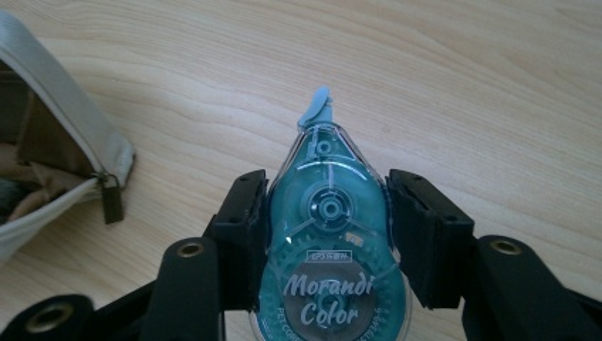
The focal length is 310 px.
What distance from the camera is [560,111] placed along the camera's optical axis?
7.52 inches

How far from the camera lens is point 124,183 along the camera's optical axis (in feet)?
0.60

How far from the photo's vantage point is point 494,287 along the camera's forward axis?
55 mm

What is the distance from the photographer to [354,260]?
76mm

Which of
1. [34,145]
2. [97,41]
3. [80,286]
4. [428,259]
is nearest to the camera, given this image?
[428,259]

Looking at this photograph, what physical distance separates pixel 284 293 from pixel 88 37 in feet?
0.85

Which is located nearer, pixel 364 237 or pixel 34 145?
pixel 364 237

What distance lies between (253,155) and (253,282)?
0.414 ft

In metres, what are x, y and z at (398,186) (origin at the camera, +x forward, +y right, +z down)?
(0.086, 0.027, 0.005)

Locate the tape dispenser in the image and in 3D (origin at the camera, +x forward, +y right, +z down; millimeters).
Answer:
[330, 240], at (78, 7, 18)

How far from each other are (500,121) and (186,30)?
225 mm

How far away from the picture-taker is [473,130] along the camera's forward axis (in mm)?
190

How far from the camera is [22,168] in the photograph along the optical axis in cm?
13.7

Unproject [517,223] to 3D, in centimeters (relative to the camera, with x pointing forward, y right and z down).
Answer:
(16.9, 12.0, 3.0)

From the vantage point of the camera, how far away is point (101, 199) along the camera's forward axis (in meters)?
0.18

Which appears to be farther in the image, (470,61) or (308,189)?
(470,61)

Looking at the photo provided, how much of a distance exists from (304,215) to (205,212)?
11.6 centimetres

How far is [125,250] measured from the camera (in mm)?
174
